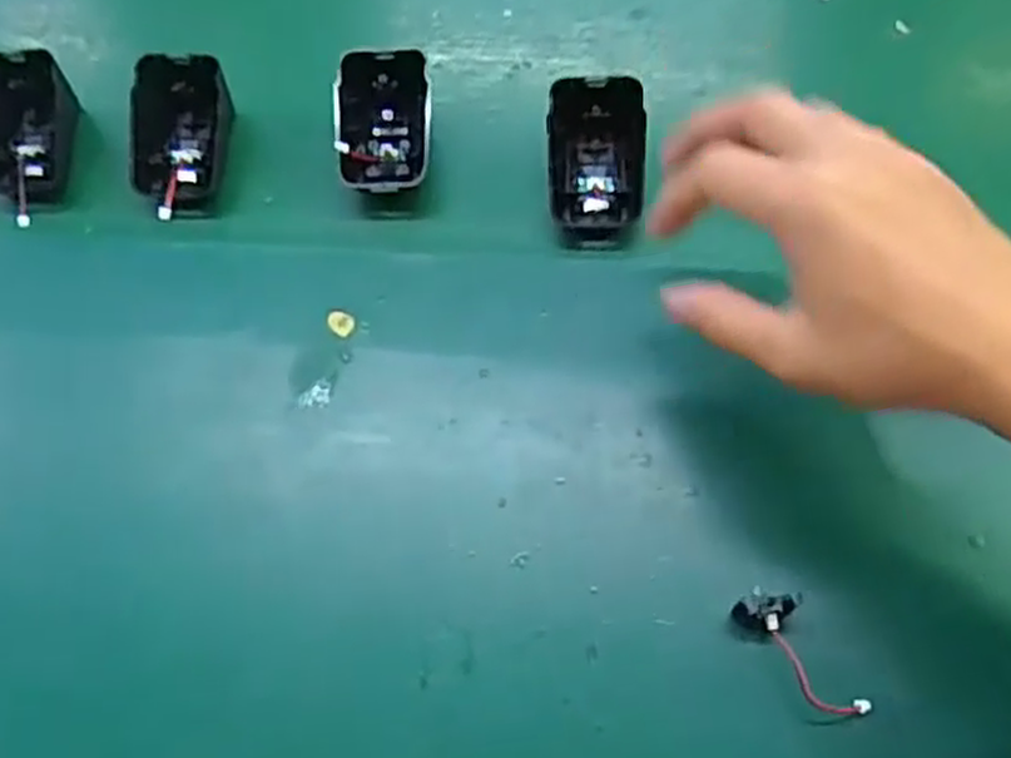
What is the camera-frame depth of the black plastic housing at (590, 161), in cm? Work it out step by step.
Edge pixels: (596, 77), (596, 247)
Physical size across the line of sight ~ 8.0 cm
Size in the image = 247 - 77 = 170 px
Focal length ~ 930 px
Depth = focal length * physical size / size in the image = 930 * 8.0 / 170 = 43.8 cm
